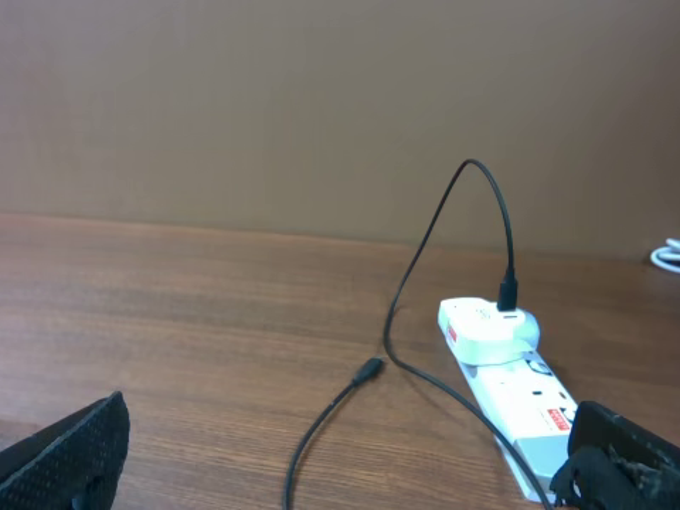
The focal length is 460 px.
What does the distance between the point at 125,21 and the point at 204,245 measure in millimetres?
292

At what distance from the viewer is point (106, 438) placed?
0.290 ft

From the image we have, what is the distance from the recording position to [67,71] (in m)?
0.604

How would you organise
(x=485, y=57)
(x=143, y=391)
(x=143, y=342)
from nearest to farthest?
(x=143, y=391)
(x=143, y=342)
(x=485, y=57)

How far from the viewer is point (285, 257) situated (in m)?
0.591

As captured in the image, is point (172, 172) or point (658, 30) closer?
point (658, 30)

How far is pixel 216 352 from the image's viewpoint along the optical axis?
41.2cm

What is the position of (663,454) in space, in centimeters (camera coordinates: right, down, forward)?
(4.9, 3.0, 6.8)

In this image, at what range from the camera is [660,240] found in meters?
0.587

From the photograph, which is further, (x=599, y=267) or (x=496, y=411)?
(x=599, y=267)

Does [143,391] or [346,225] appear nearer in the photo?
[143,391]

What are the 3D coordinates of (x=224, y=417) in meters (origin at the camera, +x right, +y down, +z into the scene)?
(-0.085, 0.120, 0.341)

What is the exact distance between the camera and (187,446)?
0.315 meters

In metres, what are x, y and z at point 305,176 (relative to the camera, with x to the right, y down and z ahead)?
(-0.046, -0.106, 0.620)

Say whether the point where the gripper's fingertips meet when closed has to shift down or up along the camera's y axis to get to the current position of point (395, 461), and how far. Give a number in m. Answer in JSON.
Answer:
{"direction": "down", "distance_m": 0.104}

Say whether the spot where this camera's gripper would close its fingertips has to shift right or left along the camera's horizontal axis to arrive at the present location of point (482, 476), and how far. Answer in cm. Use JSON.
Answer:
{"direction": "right", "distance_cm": 9.1}

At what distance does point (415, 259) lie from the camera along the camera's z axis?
58.2 centimetres

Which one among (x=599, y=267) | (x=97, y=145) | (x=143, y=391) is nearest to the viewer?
(x=143, y=391)

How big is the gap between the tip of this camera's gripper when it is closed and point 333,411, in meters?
0.266

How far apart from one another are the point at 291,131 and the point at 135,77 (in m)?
0.213

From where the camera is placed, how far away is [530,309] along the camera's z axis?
485mm

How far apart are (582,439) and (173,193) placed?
0.650m

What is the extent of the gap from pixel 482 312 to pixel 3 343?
423 mm

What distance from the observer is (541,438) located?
291mm

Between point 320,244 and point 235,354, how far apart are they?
24.8cm

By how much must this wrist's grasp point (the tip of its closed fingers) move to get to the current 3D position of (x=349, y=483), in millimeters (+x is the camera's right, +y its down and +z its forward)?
(4, 111, 196)

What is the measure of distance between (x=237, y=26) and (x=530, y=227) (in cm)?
44.9
